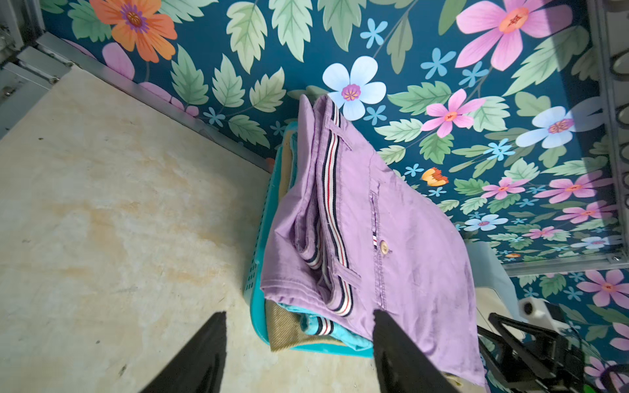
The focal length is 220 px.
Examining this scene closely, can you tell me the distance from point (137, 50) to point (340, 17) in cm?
24.8

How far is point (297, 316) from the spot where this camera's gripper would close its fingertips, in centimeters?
10.8

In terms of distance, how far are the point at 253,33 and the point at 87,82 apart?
0.20 meters

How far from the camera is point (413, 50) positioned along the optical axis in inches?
9.75

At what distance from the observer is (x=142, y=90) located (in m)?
0.31

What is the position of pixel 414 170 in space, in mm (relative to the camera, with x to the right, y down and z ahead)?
(205, -46, 416)

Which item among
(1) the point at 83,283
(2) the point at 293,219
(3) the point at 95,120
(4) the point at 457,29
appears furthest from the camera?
(3) the point at 95,120

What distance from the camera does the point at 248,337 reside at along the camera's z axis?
281 mm

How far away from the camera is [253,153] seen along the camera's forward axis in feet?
1.32

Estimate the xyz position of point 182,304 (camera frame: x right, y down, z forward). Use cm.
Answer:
(-14.0, 11.4, 24.9)

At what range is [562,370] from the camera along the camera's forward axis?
27.3cm

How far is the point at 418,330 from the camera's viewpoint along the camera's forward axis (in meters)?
0.26

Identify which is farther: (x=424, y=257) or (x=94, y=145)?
(x=424, y=257)

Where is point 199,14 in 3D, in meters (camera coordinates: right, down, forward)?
(-0.115, -0.183, 0.235)

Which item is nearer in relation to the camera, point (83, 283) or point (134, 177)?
point (83, 283)

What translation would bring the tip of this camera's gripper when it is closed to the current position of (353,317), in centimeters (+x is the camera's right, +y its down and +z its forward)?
(3.9, 4.3, 8.7)

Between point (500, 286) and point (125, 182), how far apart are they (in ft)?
2.37

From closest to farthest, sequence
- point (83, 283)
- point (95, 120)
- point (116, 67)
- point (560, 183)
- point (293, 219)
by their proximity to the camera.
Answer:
1. point (293, 219)
2. point (83, 283)
3. point (95, 120)
4. point (116, 67)
5. point (560, 183)

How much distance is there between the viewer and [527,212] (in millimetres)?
506

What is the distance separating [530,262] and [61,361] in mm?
1118

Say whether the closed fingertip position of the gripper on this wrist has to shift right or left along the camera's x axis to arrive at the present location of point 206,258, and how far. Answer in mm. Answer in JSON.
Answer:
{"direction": "left", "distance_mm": 128}

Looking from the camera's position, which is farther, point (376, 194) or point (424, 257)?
point (424, 257)

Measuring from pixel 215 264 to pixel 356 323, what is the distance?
189 mm

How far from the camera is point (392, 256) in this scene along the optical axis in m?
0.27

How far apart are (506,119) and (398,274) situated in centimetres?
26.4

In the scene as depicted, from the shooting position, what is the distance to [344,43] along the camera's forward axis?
246 millimetres

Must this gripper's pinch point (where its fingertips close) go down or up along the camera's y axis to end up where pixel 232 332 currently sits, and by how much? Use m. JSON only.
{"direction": "down", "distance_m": 0.107}
